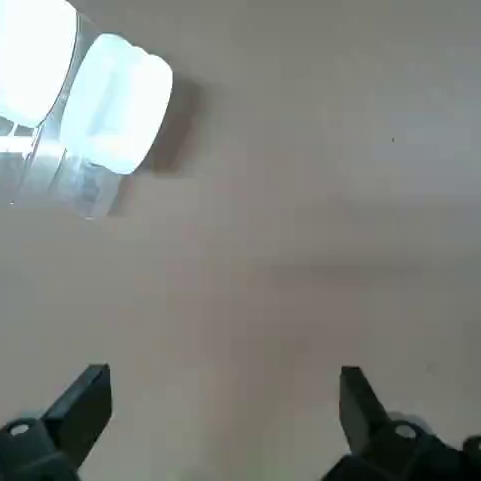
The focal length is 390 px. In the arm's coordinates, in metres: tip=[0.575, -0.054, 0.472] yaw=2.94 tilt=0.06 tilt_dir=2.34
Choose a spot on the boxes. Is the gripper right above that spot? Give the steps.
Boxes: at (117, 100)
Spot straight below the gripper: (234, 231)
Offset right in the image ≈ -0.142 m
Offset up in the image ≈ 0.177 m
Image right, in the arm's axes = (cos(yaw), sin(yaw)) = (cos(2.94), sin(2.94)) = (-0.980, 0.200)
Image up, in the arm's axes = (-sin(yaw), cos(yaw)) = (-0.200, -0.980)
Move = offset right × image right + offset up × image up = -0.142 × (-0.980, 0.200) + 0.177 × (-0.200, -0.980) = (0.104, -0.202) m
Target = tip + move = (0.575, -0.054) + (0.104, -0.202) = (0.679, -0.256) m
Length of the move = √(0.104² + (-0.202)²) = 0.227 m
Lined up (within 0.02 m)? 0.227 ≥ 0.02, so no
